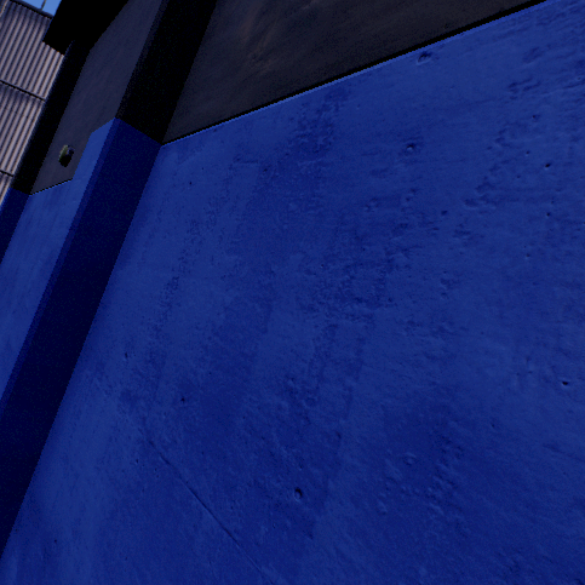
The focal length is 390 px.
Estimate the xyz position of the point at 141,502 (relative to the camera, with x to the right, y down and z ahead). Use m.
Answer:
(-0.91, 1.26, 2.28)

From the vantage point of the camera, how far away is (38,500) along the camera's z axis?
3.42 m

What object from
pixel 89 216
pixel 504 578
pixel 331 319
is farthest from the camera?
pixel 89 216

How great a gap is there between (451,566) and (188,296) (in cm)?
209

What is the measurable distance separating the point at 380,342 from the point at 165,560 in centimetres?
162

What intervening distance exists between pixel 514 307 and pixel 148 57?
423 centimetres

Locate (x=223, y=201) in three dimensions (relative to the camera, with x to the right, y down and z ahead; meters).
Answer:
(-0.50, -0.65, 2.75)

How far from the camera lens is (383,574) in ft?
4.05

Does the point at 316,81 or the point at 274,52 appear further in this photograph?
the point at 274,52

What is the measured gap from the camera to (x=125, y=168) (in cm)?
391

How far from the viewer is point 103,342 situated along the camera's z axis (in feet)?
11.5

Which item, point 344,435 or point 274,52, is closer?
point 344,435

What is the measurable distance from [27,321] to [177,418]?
2.47 meters

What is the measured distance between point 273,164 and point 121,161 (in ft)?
7.30

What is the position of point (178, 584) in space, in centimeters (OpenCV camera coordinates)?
(-55, 141, 185)

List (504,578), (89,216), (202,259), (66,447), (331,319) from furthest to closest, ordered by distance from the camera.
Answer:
(89,216) > (66,447) > (202,259) > (331,319) > (504,578)

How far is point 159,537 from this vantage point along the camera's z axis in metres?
2.06

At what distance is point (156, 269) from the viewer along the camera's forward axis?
319cm

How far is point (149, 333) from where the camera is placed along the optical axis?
291 cm

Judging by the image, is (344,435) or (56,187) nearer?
(344,435)

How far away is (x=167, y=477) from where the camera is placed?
2176 millimetres

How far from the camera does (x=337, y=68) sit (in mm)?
2285

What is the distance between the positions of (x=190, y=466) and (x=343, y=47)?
254 cm
